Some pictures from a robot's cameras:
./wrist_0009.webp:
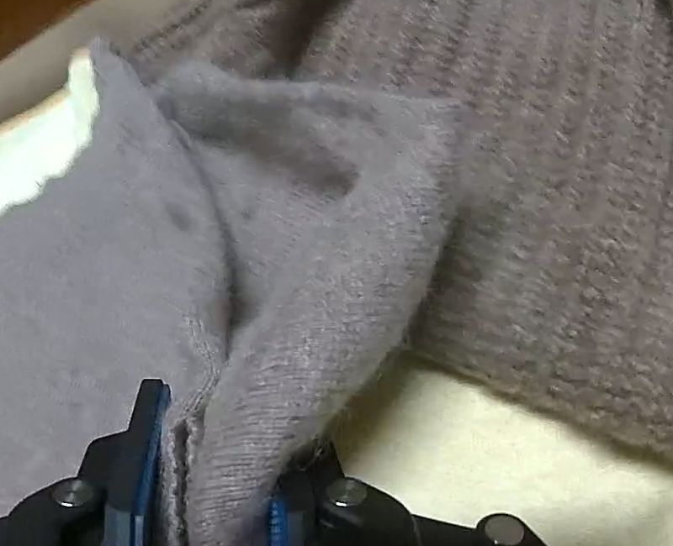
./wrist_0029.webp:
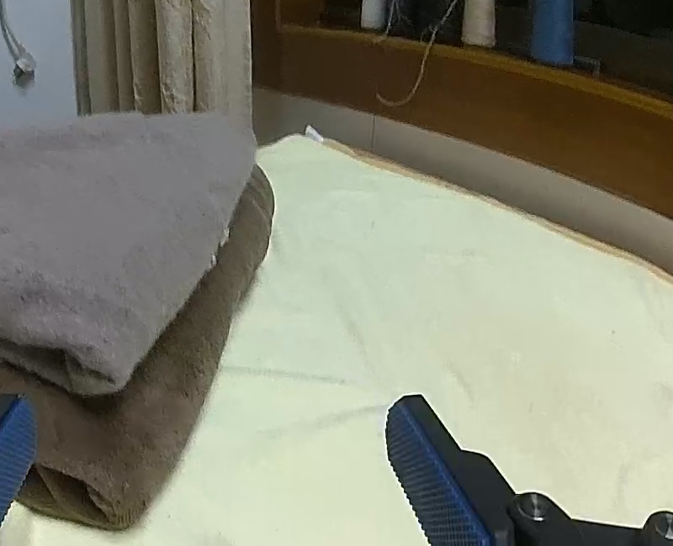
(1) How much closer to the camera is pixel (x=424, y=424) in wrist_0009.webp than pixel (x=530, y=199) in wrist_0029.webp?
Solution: 44cm
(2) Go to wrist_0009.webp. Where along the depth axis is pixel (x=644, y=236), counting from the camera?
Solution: about 10cm
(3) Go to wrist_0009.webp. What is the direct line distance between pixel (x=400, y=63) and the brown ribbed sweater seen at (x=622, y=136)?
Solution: about 7cm
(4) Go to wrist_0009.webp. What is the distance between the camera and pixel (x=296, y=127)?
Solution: about 14cm
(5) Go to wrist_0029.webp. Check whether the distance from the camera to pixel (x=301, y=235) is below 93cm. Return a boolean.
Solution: true
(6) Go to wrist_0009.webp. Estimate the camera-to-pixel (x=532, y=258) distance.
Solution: about 11cm
